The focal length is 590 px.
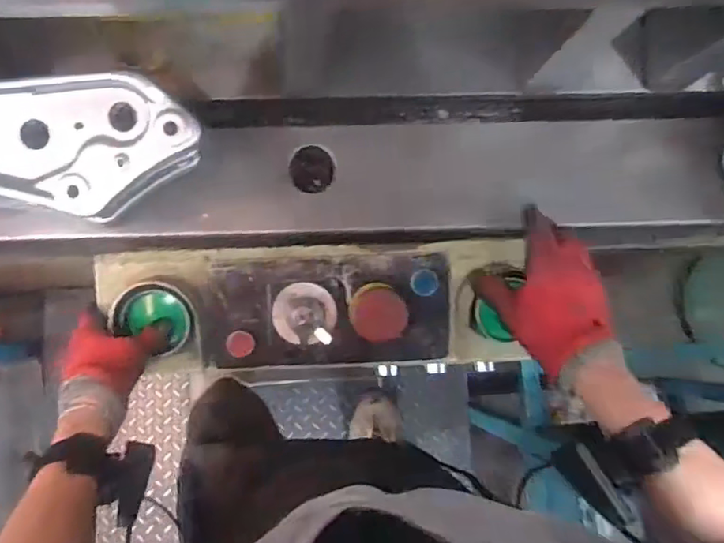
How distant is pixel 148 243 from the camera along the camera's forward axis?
2.010 ft

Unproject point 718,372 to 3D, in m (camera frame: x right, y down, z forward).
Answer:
(1.036, 0.299, 1.849)

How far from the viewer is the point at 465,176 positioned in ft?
2.665

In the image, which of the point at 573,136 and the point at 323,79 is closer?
the point at 323,79

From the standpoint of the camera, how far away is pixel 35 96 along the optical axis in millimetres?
471

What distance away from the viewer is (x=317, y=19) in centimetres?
56.1

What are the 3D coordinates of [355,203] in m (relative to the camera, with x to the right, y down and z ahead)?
(-0.014, -0.101, 0.880)

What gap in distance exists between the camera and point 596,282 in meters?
0.524

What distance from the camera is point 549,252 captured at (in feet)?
1.798

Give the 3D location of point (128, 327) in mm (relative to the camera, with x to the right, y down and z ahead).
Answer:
(-246, 59, 590)

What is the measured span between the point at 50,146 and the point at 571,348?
46.9 centimetres

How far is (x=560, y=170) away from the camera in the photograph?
0.750 meters

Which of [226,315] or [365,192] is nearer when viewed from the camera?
[226,315]

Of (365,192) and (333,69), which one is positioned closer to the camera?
(333,69)

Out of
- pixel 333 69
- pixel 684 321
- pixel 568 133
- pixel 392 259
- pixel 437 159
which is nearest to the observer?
pixel 333 69

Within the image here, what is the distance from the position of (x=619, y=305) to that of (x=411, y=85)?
5.496 feet

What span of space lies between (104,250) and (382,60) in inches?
13.59

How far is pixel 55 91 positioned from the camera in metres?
0.472

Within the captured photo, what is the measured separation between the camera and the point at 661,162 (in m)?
0.737

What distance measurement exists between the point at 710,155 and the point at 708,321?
130.5 centimetres

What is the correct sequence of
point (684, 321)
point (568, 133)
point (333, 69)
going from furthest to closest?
point (684, 321), point (568, 133), point (333, 69)

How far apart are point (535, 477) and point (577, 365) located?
0.112 metres
